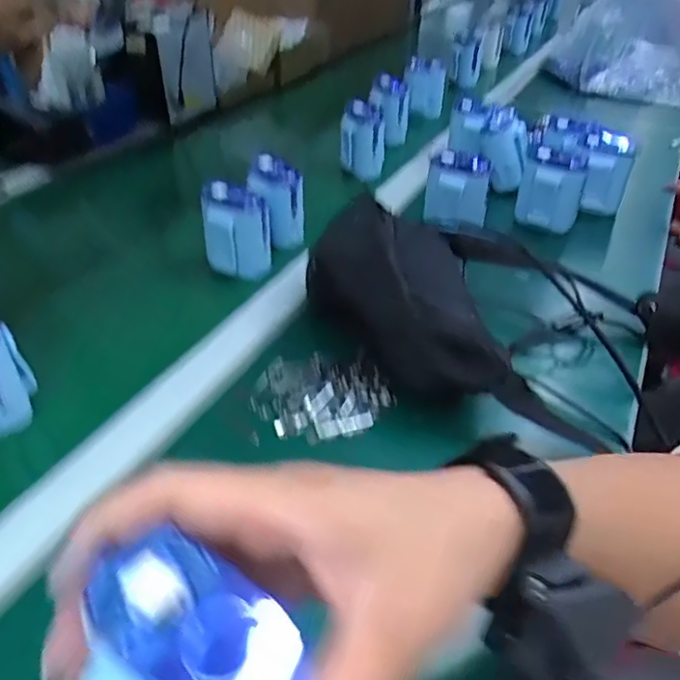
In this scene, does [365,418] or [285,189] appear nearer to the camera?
[365,418]

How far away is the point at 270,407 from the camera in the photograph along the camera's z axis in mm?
461

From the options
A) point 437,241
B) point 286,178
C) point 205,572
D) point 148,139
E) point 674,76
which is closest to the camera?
point 205,572

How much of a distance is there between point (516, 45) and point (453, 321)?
123.9cm

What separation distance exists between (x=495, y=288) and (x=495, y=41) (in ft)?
3.176

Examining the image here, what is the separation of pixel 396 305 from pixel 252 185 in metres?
0.257

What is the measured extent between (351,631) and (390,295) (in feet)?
1.033

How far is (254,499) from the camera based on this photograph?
186 millimetres

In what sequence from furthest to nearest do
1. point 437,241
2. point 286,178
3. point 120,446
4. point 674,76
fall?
point 674,76, point 286,178, point 437,241, point 120,446

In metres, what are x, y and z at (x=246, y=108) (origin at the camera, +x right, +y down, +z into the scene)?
(-0.176, -0.436, 1.134)

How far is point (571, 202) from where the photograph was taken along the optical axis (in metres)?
0.674

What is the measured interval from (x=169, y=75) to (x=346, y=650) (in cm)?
93.3

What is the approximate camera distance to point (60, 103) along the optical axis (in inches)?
32.35

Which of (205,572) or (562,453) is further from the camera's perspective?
(562,453)

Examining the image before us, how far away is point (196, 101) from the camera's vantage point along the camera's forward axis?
3.121 ft

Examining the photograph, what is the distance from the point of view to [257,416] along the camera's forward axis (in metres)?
0.458

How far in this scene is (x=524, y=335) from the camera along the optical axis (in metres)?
0.574

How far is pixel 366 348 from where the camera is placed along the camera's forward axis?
1.607ft

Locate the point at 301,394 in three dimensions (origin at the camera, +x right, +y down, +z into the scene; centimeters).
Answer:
(-3.0, 4.3, 47.1)

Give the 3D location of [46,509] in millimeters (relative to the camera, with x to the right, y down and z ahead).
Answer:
(-220, 127, 452)

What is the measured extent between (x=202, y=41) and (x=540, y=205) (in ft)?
1.891

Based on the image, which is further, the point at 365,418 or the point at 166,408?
the point at 166,408

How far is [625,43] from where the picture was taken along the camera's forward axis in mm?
1010
